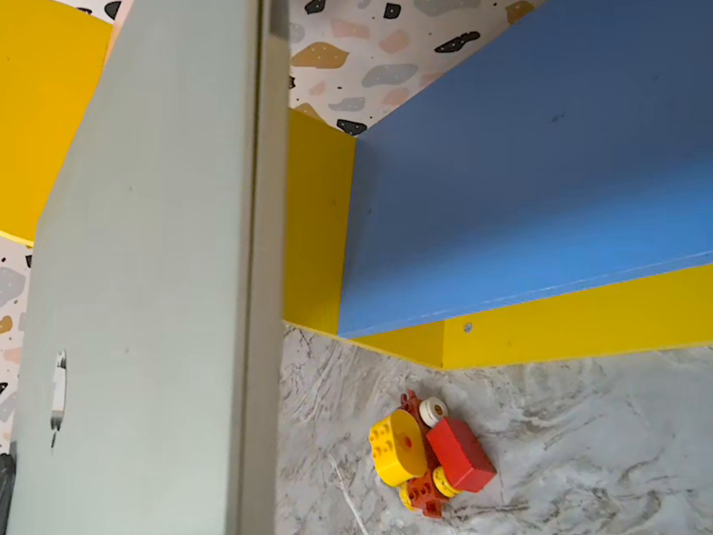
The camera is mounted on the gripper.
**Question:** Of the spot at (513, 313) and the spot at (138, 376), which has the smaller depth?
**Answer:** The spot at (138, 376)

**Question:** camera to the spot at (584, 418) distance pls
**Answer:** Around 502mm

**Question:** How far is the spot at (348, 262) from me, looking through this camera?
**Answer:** Around 554mm

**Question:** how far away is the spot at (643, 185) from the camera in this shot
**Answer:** Around 355mm

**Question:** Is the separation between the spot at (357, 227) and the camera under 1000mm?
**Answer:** Yes

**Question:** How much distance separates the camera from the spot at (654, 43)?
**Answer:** Around 370mm

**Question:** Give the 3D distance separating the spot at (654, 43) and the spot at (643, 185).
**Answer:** Around 77mm

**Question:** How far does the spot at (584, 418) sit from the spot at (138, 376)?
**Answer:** Around 446mm

